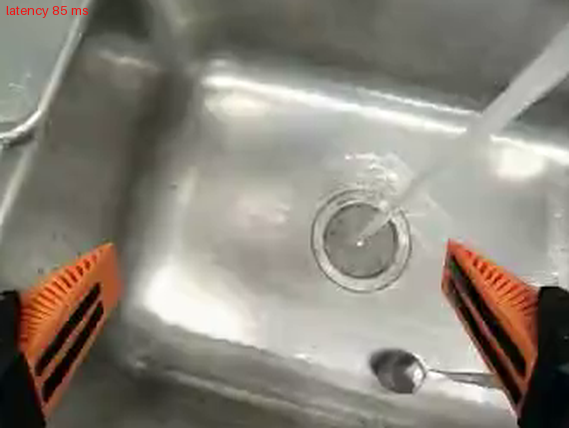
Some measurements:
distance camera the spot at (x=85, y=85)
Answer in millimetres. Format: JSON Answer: {"value_mm": 279}
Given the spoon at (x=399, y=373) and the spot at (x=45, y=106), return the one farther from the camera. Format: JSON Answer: {"value": "spoon at (x=399, y=373)"}
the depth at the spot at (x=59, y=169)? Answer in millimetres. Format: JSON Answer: {"value_mm": 284}
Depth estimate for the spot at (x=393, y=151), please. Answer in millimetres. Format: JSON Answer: {"value_mm": 452}
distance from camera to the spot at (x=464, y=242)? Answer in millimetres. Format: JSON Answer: {"value_mm": 453}
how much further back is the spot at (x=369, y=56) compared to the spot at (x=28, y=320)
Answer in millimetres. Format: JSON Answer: {"value_mm": 264}
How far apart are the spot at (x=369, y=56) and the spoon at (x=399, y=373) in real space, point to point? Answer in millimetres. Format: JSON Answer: {"value_mm": 326}
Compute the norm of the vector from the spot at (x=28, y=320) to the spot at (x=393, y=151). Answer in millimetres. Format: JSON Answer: {"value_mm": 394}
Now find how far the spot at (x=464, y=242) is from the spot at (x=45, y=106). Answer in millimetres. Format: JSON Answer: {"value_mm": 413}
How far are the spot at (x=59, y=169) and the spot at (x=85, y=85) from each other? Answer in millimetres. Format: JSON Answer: {"value_mm": 63}
